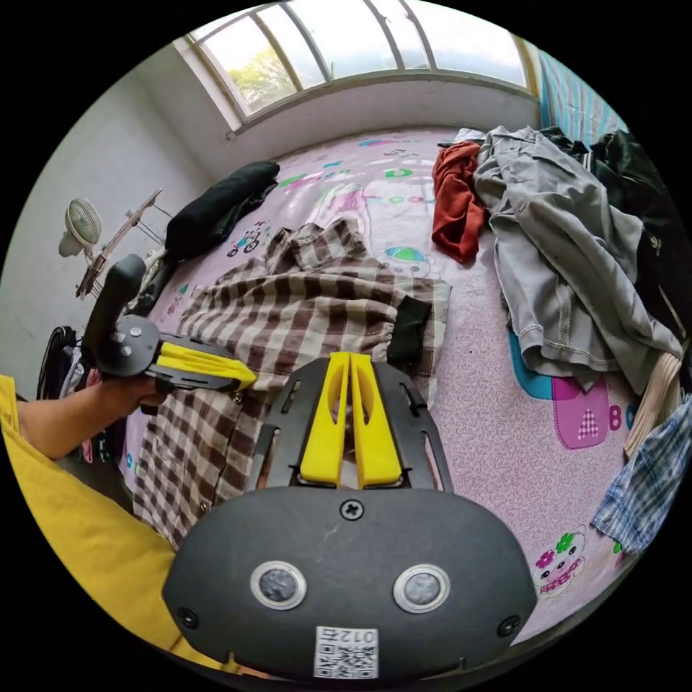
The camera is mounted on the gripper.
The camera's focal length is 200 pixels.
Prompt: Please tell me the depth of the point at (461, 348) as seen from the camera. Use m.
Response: 0.228 metres.

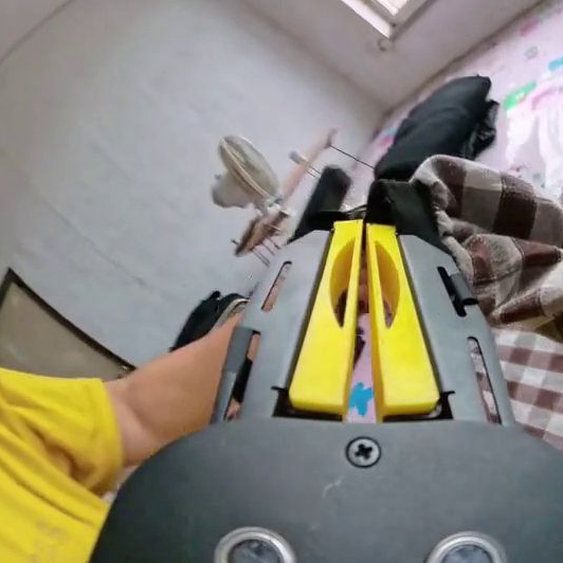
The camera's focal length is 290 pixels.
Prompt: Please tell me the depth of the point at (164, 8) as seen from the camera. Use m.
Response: 1.445 metres.

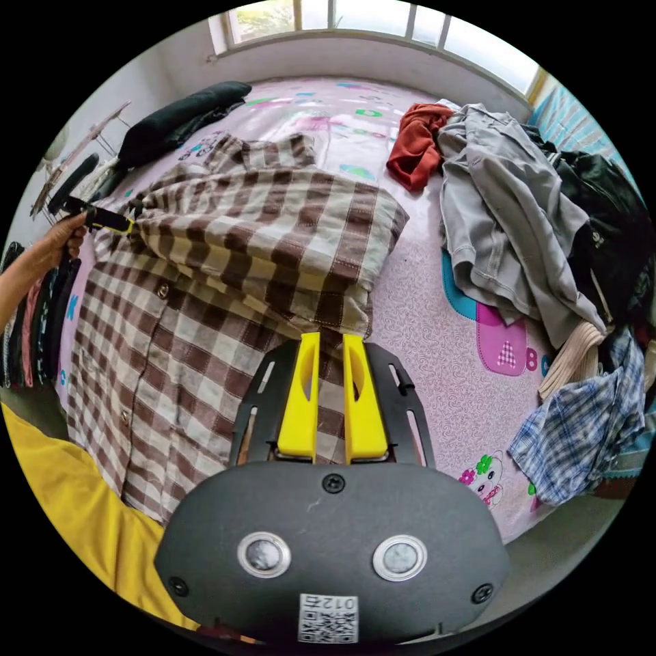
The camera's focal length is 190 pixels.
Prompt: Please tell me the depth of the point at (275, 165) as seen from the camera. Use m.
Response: 0.239 metres.

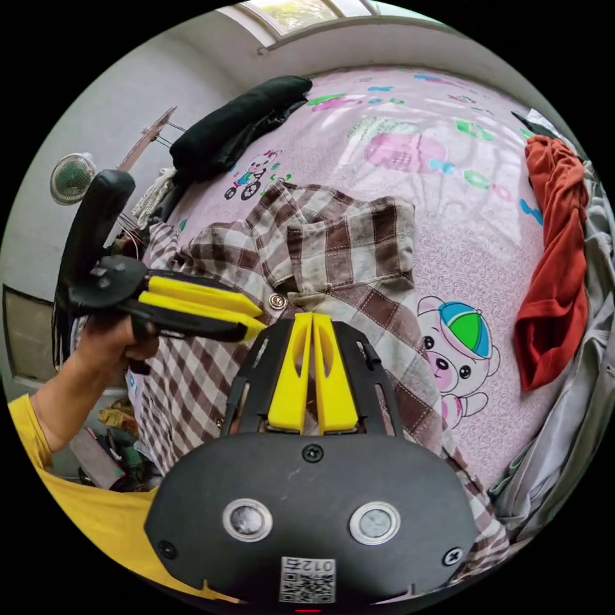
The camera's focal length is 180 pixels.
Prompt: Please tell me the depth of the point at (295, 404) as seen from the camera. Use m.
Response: 0.063 metres.

